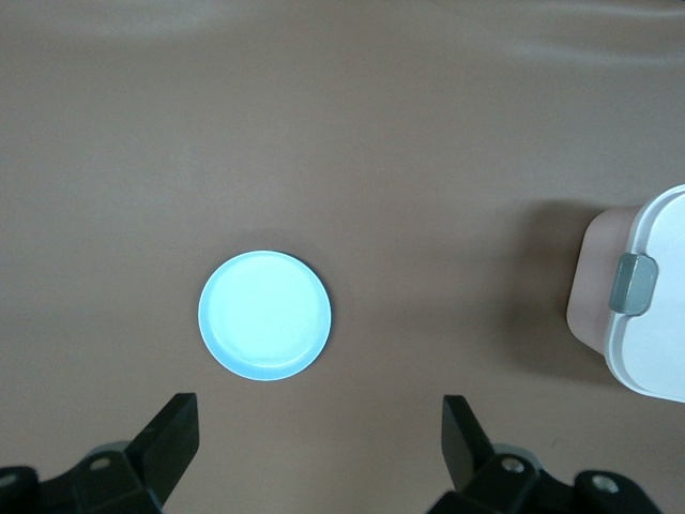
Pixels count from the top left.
the light-blue plate near 265,315 sideways correction (m) = left: 0.105
fingers to the light-blue plate near 265,315 forward along the gripper's axis (m) = 0.428
